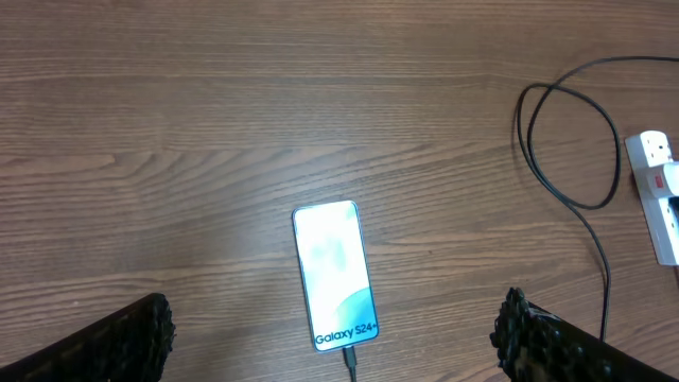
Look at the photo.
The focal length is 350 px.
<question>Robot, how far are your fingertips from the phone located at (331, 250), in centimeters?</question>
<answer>The distance separating the phone located at (331, 250) from the fingertips is 29.6 cm.</answer>
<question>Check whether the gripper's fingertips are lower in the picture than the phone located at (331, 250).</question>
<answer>Yes.</answer>
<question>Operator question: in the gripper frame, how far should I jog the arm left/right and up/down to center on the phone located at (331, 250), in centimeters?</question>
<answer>The in-plane displacement from the gripper axis to the phone located at (331, 250) amounts to 1.0 cm to the left and 15.9 cm down.</answer>
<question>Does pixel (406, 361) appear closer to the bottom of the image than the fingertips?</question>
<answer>Yes.</answer>
